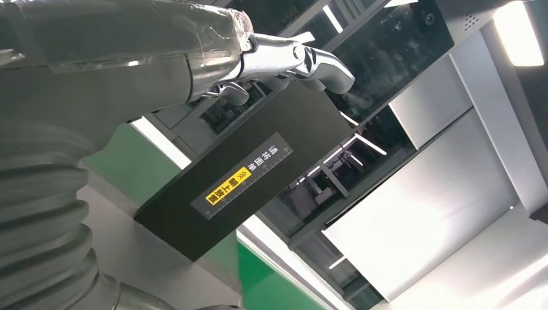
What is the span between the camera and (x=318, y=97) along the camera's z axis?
453mm

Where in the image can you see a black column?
[232, 188]
